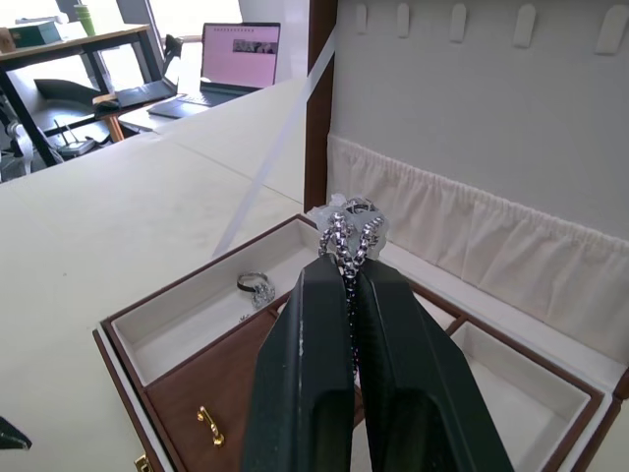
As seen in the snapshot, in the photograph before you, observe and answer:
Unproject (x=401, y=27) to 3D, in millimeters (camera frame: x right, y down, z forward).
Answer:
(52, -121, 222)

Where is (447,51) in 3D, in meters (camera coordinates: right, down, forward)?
(0.073, -0.099, 0.206)

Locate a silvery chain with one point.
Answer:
[343,239]

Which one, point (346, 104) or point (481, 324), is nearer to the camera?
point (481, 324)

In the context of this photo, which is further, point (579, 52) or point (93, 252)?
point (93, 252)

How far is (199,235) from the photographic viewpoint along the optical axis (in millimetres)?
396

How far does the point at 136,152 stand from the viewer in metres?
0.61

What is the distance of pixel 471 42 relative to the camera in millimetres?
195

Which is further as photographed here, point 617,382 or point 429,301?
point 429,301

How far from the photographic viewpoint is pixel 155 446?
0.17 meters

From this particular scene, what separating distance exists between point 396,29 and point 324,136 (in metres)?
0.09

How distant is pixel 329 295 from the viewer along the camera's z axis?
0.07m

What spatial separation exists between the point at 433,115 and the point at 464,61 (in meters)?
0.03

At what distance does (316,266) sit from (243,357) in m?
0.13

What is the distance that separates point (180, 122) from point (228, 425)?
641 millimetres

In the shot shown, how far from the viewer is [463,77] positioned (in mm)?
203

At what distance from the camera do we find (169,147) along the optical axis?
2.002 ft

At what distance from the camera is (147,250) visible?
386 mm
